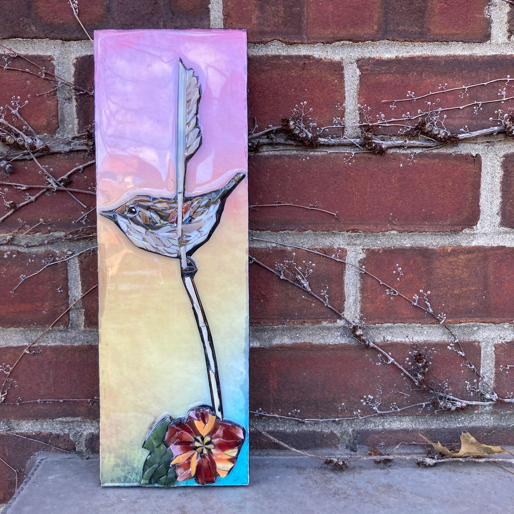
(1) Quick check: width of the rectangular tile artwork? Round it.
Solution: approximately 10 cm
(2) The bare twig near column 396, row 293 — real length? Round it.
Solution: approximately 21 cm
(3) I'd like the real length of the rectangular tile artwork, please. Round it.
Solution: approximately 30 cm
